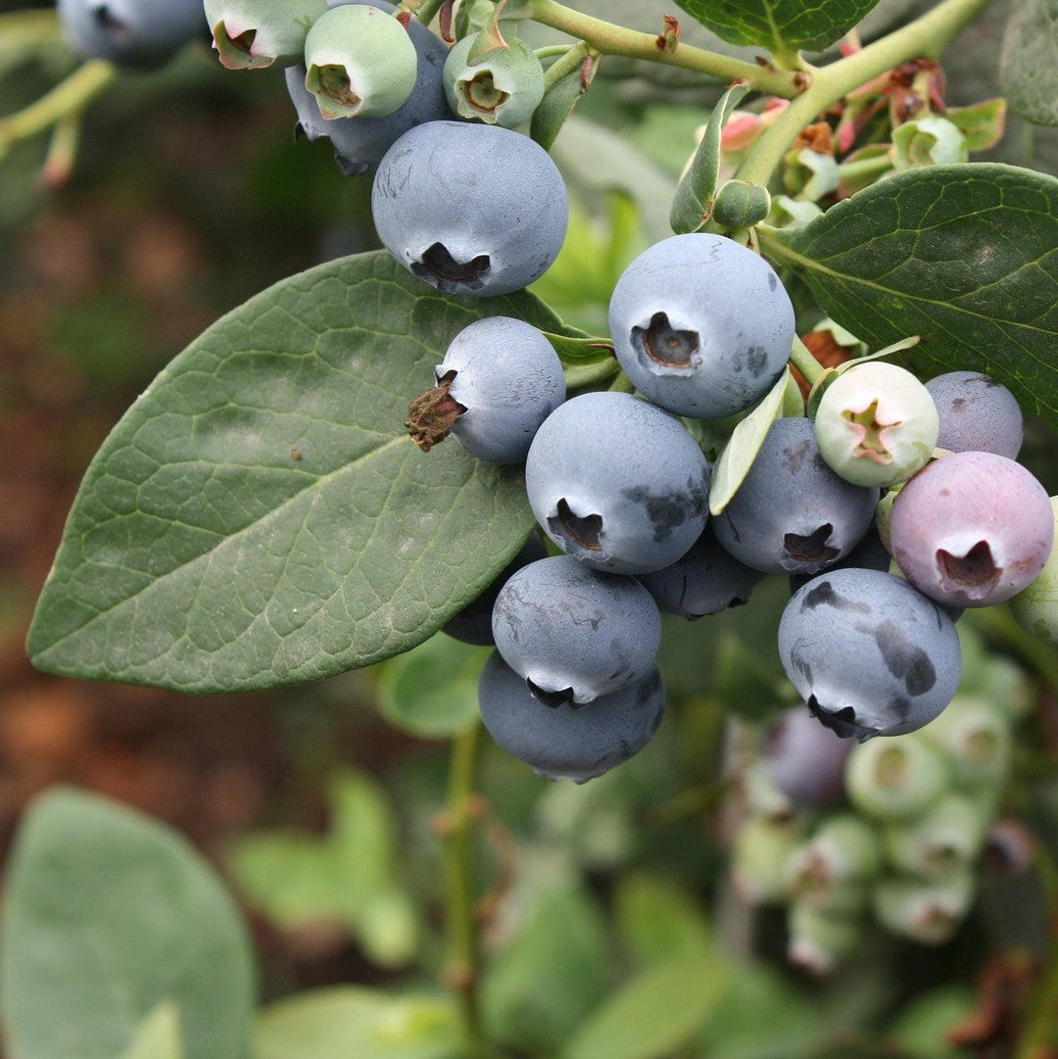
In the actual world, the blueberry at <470, 207> is how far from the cluster of blueberries at <878, 821>? Report lengths in inches. Round it.
5 inches
In the actual world, the green leaf at <283, 498> is how far from the unripe green blueberry at <876, 425>? Report lengths in inches. Round it.
2 inches
In the actual world, pixel <1025, 504> is how far from the blueberry calyx at <433, 413>? Report lengths in inches. Round it.
2 inches
